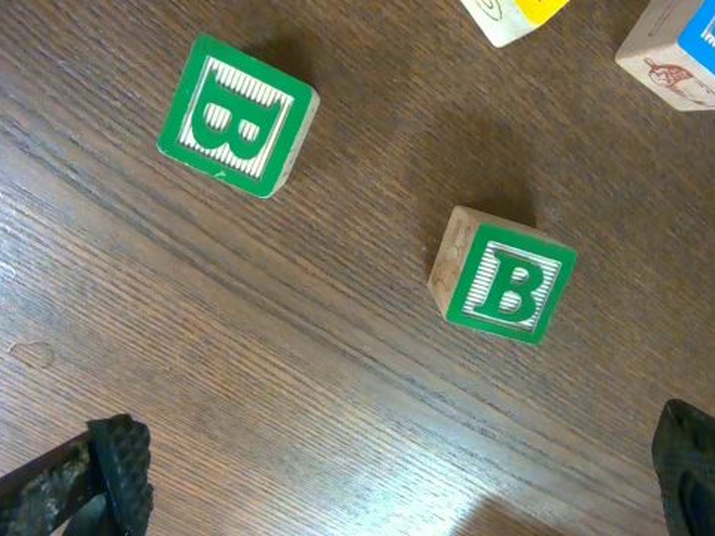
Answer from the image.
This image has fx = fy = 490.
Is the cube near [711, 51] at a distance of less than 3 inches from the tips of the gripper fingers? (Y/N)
N
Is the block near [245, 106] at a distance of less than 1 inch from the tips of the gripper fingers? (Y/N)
N
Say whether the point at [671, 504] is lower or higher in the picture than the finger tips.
lower
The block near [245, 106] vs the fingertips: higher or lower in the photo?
higher
